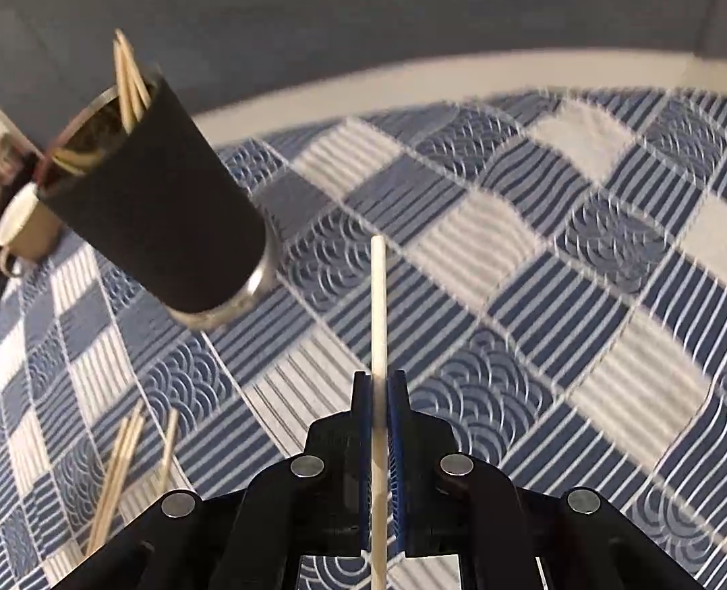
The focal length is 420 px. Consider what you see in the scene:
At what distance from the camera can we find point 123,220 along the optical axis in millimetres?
205

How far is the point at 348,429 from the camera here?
0.090 metres

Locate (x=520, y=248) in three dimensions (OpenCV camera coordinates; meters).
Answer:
(0.106, -0.031, 0.264)

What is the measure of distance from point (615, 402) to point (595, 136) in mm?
213

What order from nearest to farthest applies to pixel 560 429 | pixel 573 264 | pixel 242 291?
pixel 560 429 → pixel 573 264 → pixel 242 291

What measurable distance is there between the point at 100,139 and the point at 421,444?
0.948 feet

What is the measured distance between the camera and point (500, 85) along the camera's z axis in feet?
1.139

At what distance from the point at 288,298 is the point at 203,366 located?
84 mm

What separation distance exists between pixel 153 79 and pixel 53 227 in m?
0.358

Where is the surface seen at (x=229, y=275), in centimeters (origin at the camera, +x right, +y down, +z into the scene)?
(-9.5, -1.3, 28.5)

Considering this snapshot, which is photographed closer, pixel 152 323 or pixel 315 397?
pixel 315 397

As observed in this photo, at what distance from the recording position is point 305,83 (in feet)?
1.347

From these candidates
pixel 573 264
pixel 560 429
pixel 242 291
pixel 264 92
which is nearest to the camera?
pixel 560 429

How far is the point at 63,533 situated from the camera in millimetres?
253

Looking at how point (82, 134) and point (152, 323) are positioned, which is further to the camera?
point (152, 323)

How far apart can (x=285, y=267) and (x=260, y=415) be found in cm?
11.3

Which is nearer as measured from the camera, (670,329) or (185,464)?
(670,329)

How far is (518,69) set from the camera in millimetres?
350

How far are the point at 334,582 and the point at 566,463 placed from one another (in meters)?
0.149

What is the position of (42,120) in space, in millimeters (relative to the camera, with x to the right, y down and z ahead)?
(-477, -253, 438)

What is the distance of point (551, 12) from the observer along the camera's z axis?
0.300m

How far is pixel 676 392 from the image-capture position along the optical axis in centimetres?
19.3

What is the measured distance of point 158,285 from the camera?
264mm
